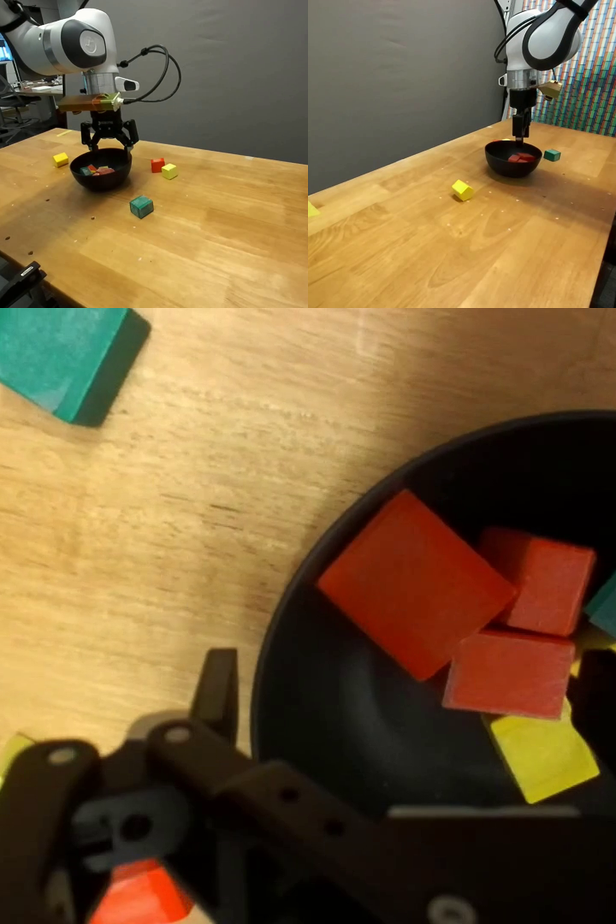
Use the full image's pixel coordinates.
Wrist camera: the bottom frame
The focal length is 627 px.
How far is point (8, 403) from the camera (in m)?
0.22
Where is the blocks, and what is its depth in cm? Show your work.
Position in the image: (509, 675)
Edge pixels: (504, 715), (515, 632)
Size in pixels = √((515 - 504)² + (715 - 632)²) = 84 px
Actual size ≈ 2.7 cm
Distance from the camera = focal length × actual size / size in pixels = 627 × 2.7 / 84 = 20.2 cm
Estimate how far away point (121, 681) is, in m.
0.24
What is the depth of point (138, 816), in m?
0.11
